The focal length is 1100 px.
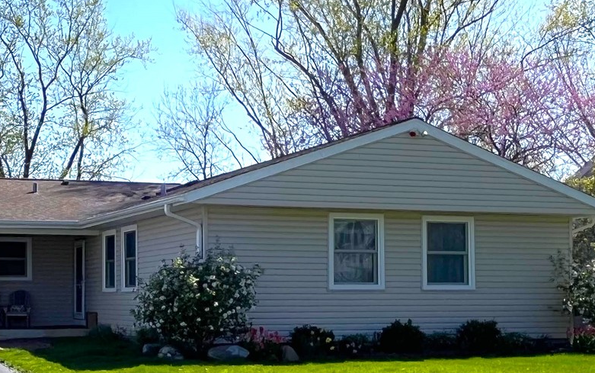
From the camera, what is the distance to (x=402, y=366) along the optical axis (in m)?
16.1

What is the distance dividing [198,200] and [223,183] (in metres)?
0.53

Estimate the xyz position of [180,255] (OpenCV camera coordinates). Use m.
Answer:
(-2.02, 1.19, 19.00)

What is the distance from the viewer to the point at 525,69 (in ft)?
103

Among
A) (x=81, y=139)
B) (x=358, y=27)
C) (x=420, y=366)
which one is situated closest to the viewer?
(x=420, y=366)

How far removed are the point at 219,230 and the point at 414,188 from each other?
3.74m

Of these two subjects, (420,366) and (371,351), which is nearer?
(420,366)

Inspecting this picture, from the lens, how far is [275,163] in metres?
19.2

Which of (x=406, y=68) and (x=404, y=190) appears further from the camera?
(x=406, y=68)

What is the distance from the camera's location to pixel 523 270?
21533 millimetres

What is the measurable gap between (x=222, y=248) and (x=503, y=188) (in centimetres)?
557

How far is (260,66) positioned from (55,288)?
36.2ft

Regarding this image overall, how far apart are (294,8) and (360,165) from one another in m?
12.6

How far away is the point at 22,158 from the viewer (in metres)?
40.5

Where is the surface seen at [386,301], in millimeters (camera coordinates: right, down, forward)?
(1581, 2066, 20197)

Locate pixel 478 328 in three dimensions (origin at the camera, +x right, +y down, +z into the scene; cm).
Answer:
(316, 249, 2000)

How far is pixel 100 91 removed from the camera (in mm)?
40924

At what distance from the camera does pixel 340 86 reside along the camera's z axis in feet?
104

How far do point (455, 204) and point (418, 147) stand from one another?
1.26m

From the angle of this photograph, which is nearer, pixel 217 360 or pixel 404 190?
pixel 217 360

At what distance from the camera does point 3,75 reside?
40145mm

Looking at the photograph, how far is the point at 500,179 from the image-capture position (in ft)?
68.3

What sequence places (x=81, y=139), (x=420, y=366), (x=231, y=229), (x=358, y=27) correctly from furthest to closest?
(x=81, y=139) > (x=358, y=27) > (x=231, y=229) > (x=420, y=366)
